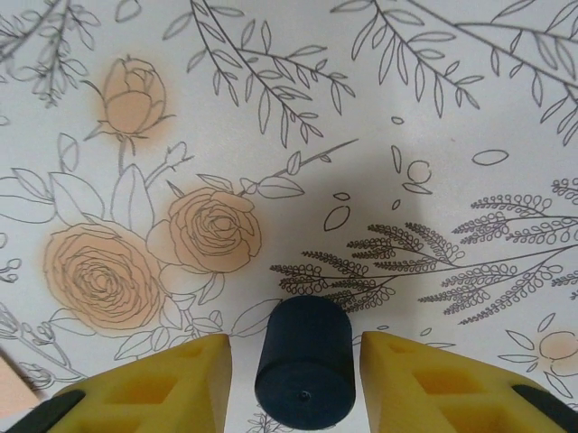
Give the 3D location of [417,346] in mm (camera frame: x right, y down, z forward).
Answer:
(29, 30, 80)

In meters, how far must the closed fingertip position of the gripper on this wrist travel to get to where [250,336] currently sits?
0.022

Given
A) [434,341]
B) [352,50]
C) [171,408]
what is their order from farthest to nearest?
[434,341], [352,50], [171,408]

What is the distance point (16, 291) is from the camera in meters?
0.114

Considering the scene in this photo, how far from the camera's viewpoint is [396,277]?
0.098 metres

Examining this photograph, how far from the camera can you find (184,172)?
93mm

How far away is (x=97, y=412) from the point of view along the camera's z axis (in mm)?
58

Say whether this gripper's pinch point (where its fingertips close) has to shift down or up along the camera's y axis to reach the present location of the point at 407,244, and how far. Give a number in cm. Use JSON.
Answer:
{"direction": "up", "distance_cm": 2.8}

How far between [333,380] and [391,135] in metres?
0.060

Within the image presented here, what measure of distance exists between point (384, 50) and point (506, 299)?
0.074m

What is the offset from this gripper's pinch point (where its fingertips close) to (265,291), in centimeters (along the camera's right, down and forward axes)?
(-0.9, -1.3, 1.1)

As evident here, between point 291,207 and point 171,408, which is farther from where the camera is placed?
point 291,207

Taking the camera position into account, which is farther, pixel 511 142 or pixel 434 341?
pixel 434 341

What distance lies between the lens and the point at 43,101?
0.090m

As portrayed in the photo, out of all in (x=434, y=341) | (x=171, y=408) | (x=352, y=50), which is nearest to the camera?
(x=171, y=408)

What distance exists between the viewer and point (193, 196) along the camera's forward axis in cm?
9.5

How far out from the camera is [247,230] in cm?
9.7

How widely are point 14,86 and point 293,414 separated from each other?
110mm

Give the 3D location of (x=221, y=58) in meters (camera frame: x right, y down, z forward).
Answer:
(-0.016, -0.037, 0.082)

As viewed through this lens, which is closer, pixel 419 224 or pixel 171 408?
pixel 171 408

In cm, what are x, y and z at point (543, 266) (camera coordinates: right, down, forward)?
(6.7, 1.3, 9.2)

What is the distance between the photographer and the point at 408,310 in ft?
0.332

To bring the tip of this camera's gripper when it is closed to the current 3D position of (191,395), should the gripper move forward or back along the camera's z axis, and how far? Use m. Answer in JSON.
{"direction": "back", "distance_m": 0.031}

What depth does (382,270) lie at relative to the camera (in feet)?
0.320

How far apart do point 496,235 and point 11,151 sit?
133mm

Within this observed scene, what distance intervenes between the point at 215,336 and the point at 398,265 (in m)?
0.052
